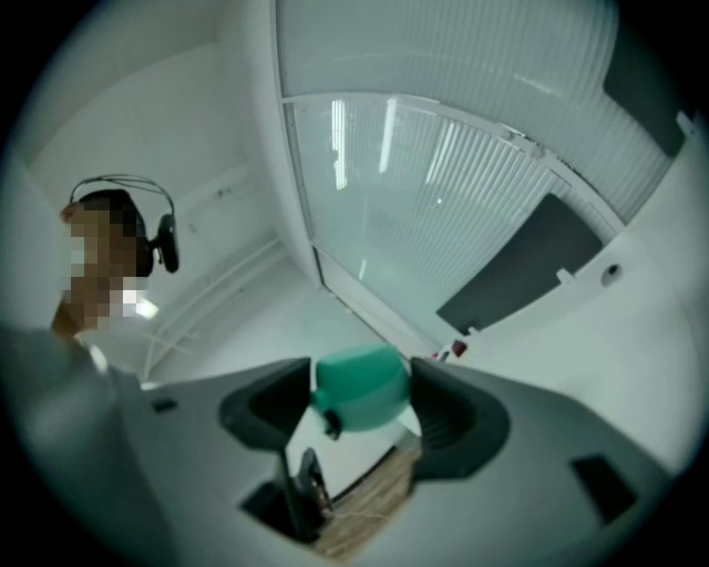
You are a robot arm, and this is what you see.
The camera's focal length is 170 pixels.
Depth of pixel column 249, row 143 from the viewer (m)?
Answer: ~1.262 m
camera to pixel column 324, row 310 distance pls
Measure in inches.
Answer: ~91.4 in
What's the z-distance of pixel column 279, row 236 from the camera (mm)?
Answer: ~2499 mm
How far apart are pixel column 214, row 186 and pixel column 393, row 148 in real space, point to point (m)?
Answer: ~2.201 m
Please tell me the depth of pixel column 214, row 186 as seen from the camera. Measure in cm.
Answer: ~150.3 cm
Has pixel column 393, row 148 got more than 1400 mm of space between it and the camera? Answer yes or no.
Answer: No
